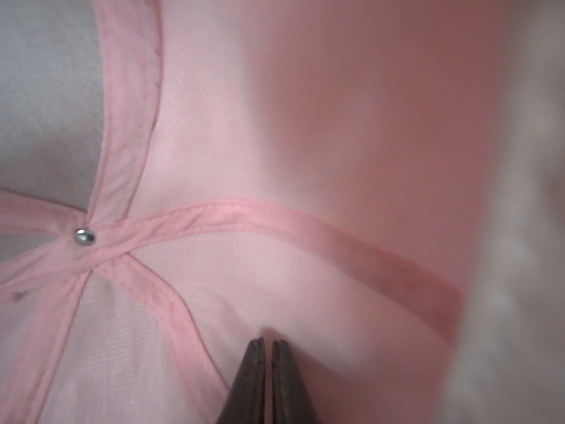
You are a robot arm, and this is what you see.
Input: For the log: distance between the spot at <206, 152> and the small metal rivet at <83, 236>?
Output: From the spot at <206, 152> to the small metal rivet at <83, 236> it is 63 millimetres.
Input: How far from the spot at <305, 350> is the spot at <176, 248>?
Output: The real-world distance between the spot at <176, 248> and the spot at <305, 350> is approximately 71 millimetres.
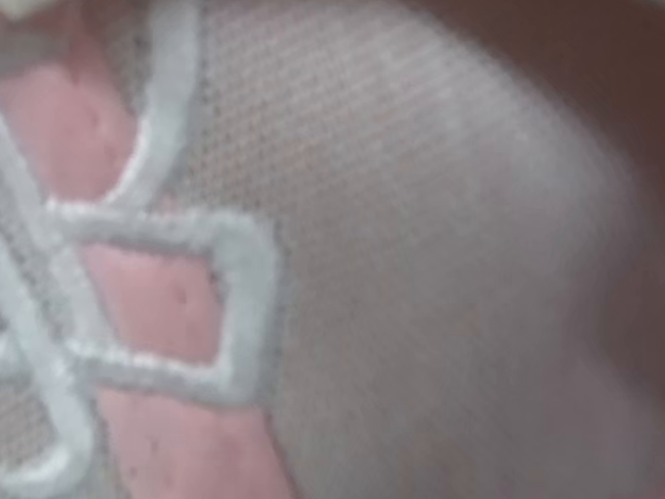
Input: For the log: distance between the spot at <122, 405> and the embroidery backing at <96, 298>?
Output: From the spot at <122, 405> to the embroidery backing at <96, 298> it is 10 millimetres.
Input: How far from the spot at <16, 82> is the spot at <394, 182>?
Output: The real-world distance between the spot at <394, 182> and the spot at <16, 82> is approximately 30 millimetres.
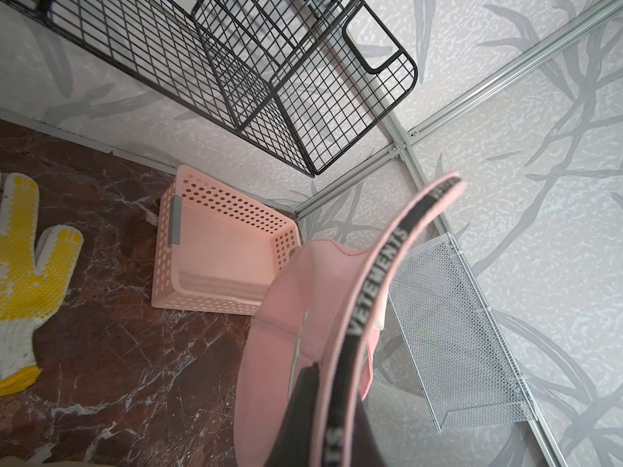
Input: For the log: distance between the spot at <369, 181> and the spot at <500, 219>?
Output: From the spot at <369, 181> to the spot at <500, 219> it is 352 millimetres.
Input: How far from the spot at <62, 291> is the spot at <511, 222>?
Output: The real-world distance between the spot at <511, 222> and the spot at <62, 291> is approximately 802 millimetres.
